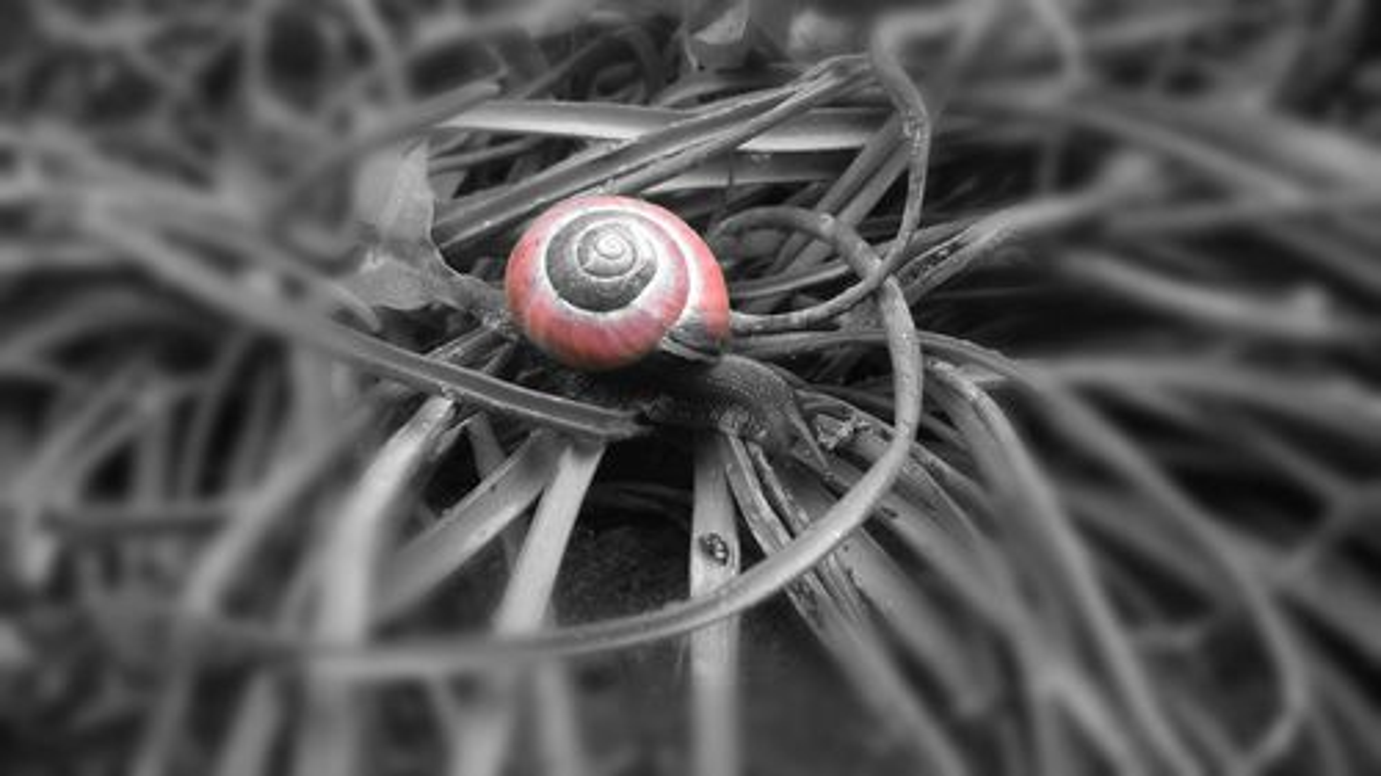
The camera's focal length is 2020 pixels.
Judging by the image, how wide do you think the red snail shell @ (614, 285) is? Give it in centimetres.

About 2.2cm.

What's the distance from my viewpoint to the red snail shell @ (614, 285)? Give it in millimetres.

Maybe 197mm.

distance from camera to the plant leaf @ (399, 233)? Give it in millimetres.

The camera is 205mm from the plant leaf @ (399, 233).

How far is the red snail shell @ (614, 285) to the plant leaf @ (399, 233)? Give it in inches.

Straight line: 1.0in.

